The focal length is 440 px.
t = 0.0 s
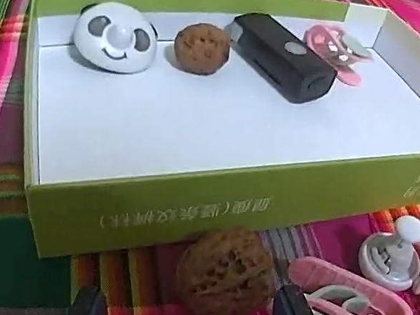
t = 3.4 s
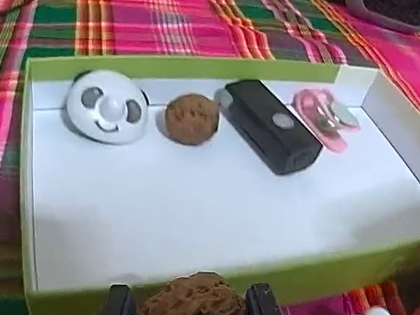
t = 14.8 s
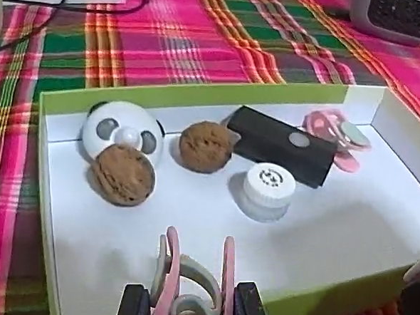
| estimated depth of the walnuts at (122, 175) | 20.6 centimeters |
